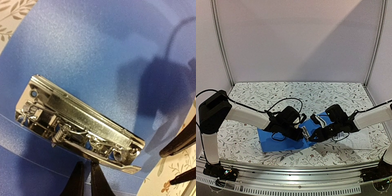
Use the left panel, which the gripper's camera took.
Q: Could you tell me whether the clip near (80, 124) would fit into a gap 16 millimetres wide?
A: no
